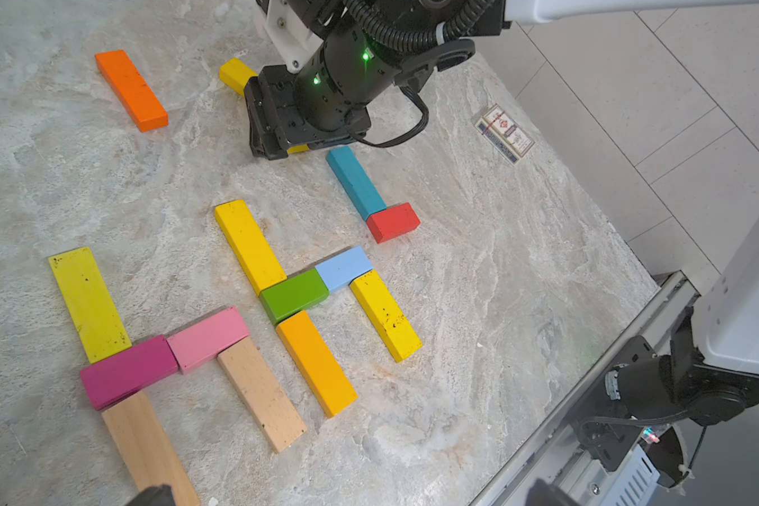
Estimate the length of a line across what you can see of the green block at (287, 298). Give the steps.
Real size ≈ 6.1 cm
Edge pixels: (265, 310), (322, 280)
Size in pixels = sqrt((322 - 265)^2 + (310 - 280)^2) = 64 px
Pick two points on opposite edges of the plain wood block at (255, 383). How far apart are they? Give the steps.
Real size ≈ 8.7 cm
Edge pixels: (232, 346), (292, 442)
Size in pixels = sqrt((292 - 232)^2 + (442 - 346)^2) = 113 px
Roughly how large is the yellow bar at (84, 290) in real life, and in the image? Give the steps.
Real size ≈ 8.6 cm
Edge pixels: (67, 251), (112, 355)
Size in pixels = sqrt((112 - 67)^2 + (355 - 251)^2) = 113 px
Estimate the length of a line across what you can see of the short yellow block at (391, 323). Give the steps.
Real size ≈ 8.8 cm
Edge pixels: (362, 276), (410, 354)
Size in pixels = sqrt((410 - 362)^2 + (354 - 276)^2) = 92 px
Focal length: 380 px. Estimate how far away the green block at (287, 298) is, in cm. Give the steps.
Distance from the camera = focal length * real size / size in pixels = 380 * 6.1 / 64 = 36.2 cm
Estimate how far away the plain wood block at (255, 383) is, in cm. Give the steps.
Distance from the camera = focal length * real size / size in pixels = 380 * 8.7 / 113 = 29.3 cm
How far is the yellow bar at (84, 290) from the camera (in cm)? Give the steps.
Distance from the camera = focal length * real size / size in pixels = 380 * 8.6 / 113 = 28.9 cm
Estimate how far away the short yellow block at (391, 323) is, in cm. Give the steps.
Distance from the camera = focal length * real size / size in pixels = 380 * 8.8 / 92 = 36.3 cm
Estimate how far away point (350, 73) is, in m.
0.295
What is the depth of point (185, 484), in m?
0.263
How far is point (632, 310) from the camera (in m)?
0.550
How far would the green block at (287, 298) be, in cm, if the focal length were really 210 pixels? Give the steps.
Distance from the camera = focal length * real size / size in pixels = 210 * 6.1 / 64 = 20.0 cm
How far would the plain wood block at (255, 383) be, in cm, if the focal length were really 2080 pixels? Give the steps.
Distance from the camera = focal length * real size / size in pixels = 2080 * 8.7 / 113 = 160.1 cm
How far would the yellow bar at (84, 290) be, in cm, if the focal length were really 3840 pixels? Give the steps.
Distance from the camera = focal length * real size / size in pixels = 3840 * 8.6 / 113 = 292.2 cm
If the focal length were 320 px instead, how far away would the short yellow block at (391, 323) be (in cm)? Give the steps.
Distance from the camera = focal length * real size / size in pixels = 320 * 8.8 / 92 = 30.6 cm
